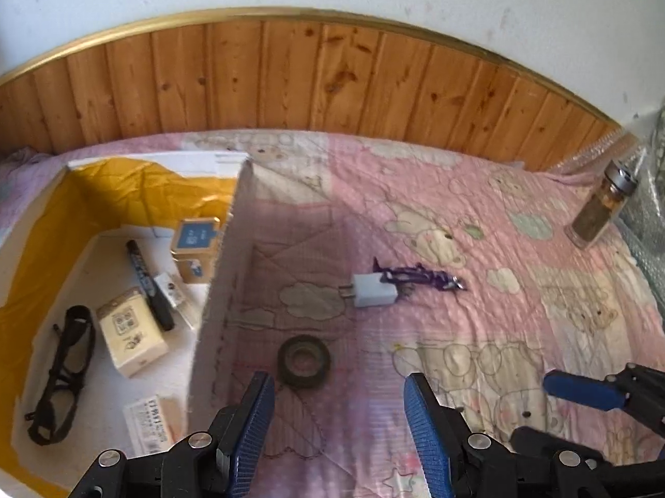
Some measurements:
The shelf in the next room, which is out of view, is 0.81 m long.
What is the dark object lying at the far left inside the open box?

It is a pair of black-framed glasses.

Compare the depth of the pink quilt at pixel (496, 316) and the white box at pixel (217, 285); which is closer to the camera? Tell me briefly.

The white box.

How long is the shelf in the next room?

0.81 m

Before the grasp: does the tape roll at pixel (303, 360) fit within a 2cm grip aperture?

no

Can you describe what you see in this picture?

A robot gripper reaches over a pink patterned quilt holding a roll of dark tape, a white plug, a purple item and a lidded bottle, beside an open box of small items, with a wooden headboard behind.

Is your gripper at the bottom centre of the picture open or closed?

The gripper is open, with a wide gap between its two fingers.

